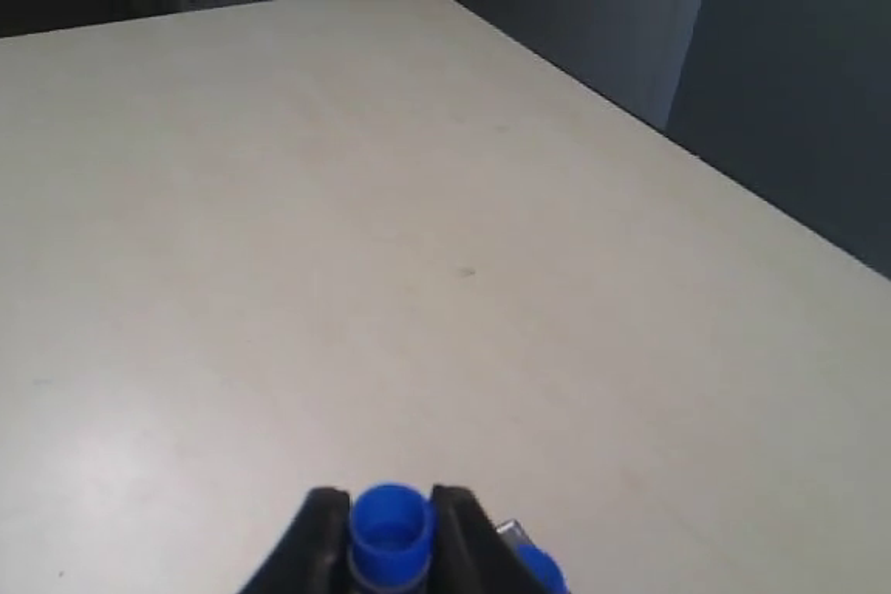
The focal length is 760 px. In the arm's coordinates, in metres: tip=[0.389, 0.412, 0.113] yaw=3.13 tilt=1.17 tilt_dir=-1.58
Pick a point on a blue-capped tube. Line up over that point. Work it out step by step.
Blue-capped tube: at (392, 534)
Spot straight below the gripper: (390, 541)
Error right in the image ≈ -0.001 m
Error up in the image ≈ -0.006 m
Image right, in the arm's axes = (cos(yaw), sin(yaw)) = (cos(3.13), sin(3.13)) = (-1.000, 0.012)
Image up, in the arm's axes = (-sin(yaw), cos(yaw)) = (-0.012, -1.000)
Move = error right · image right + error up · image up = -0.001 · (-1.000, 0.012) + (-0.006) · (-0.012, -1.000) = (0.001, 0.006) m
New position = tip + move = (0.389, 0.412) + (0.001, 0.006) = (0.390, 0.418) m
Length of the move = √(0.001² + 0.006²) = 0.006 m
Lined up before moving (within 0.02 m)? 0.006 < 0.02, so yes
